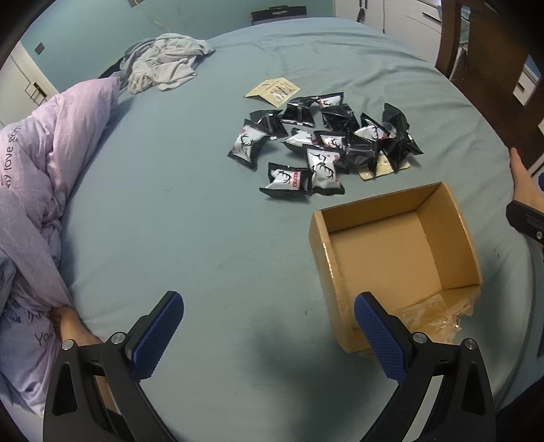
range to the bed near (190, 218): 288 mm
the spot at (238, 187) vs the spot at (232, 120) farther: The spot at (232, 120)
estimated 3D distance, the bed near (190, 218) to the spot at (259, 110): 215 mm
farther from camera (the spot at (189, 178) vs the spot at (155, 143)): The spot at (155, 143)
